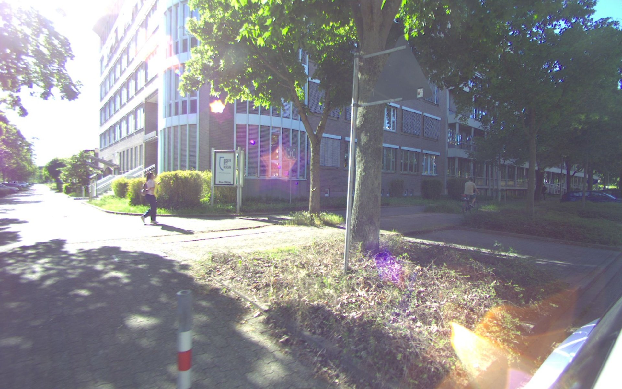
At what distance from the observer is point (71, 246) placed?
6.38 meters

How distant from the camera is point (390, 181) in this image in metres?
25.7

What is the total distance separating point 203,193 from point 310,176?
376 inches

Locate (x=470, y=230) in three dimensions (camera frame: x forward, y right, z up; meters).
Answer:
(10.75, 5.46, -1.27)

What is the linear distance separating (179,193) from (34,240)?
611cm

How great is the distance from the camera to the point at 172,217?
437 inches

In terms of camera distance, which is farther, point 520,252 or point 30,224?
point 30,224

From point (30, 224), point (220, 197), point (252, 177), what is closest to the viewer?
point (30, 224)

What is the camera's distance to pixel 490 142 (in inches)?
888

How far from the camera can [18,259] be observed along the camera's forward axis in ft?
17.5

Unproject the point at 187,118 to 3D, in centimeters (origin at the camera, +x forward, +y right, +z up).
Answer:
(1896, -707, 412)

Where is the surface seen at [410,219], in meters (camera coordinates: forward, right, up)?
(12.12, 3.91, -1.05)

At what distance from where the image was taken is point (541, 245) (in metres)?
8.34

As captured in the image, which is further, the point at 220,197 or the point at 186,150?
the point at 186,150

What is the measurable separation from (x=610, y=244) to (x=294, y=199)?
12.1 metres

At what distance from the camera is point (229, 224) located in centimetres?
966

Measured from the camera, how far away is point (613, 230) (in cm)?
885

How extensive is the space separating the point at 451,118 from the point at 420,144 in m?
6.44

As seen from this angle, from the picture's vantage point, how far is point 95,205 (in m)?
15.9

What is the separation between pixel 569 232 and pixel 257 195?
13.0 m

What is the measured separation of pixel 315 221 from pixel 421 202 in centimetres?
1306

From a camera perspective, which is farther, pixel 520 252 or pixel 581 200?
pixel 581 200

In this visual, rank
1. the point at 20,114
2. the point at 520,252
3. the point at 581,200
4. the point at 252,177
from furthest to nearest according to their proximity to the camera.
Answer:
1. the point at 581,200
2. the point at 252,177
3. the point at 20,114
4. the point at 520,252
